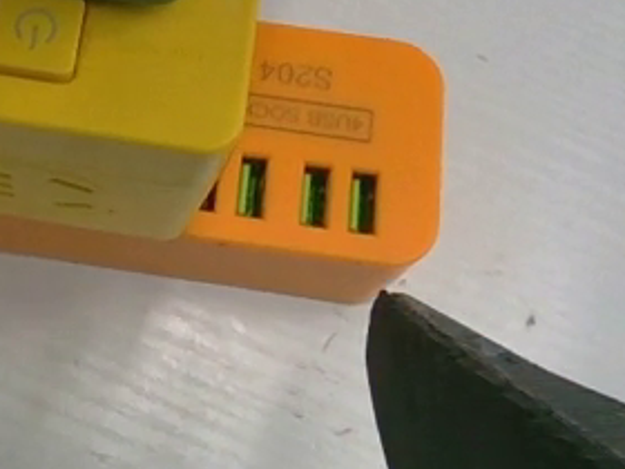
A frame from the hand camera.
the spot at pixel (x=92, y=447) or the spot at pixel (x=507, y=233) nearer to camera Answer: The spot at pixel (x=92, y=447).
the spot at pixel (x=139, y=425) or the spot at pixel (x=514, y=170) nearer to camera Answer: The spot at pixel (x=139, y=425).
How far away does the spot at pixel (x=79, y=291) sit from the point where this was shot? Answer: Roughly 0.213 m.
